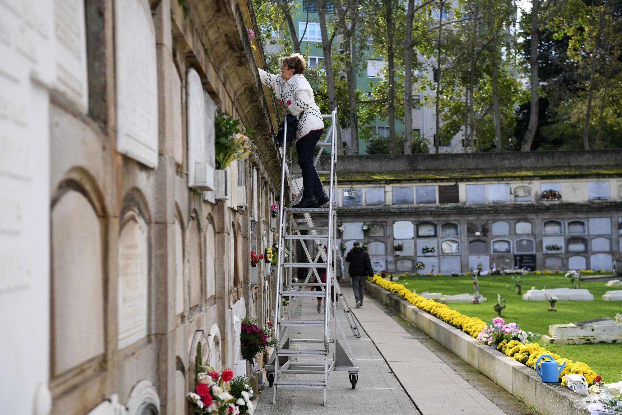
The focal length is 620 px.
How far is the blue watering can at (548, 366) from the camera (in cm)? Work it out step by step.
Opposite edges: (535, 363), (560, 374)
Real span ≈ 25.0 cm
Apparent span = √((560 - 535)² + (374 - 363)²) = 27 px
Depth = focal length × real span / apparent span = 620 × 25.0 / 27 = 574.1 cm
